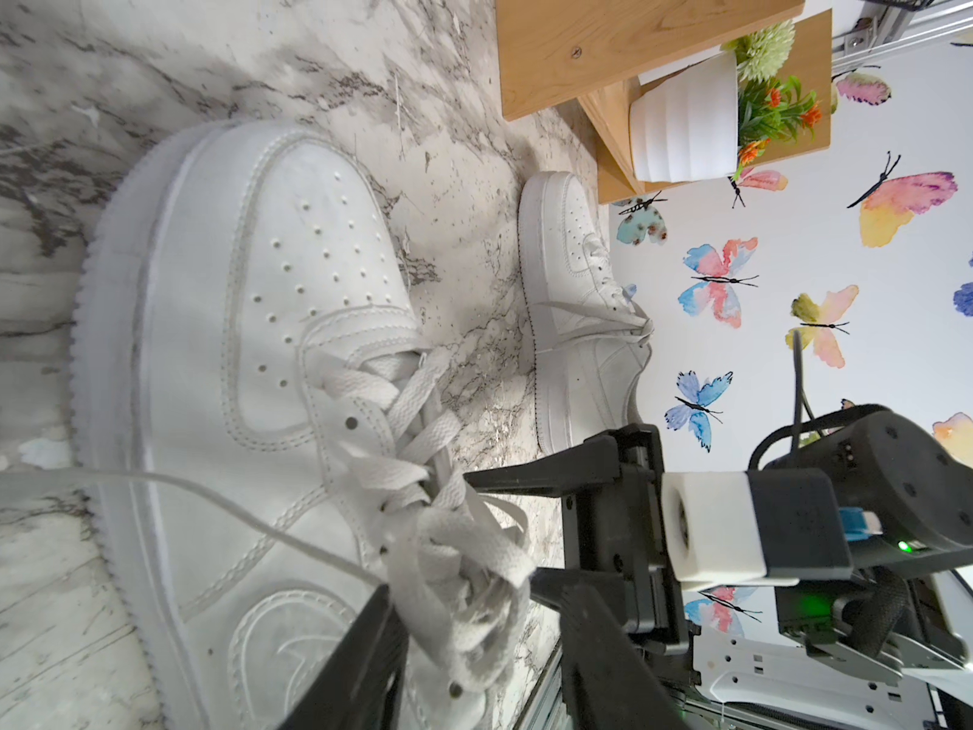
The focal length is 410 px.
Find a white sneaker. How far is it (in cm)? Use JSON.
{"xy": [590, 328], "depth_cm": 38.8}
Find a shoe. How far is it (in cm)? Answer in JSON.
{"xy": [257, 368], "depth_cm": 11.6}
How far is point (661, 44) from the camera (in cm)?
30.6
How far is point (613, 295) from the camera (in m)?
0.389
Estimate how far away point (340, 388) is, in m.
0.121
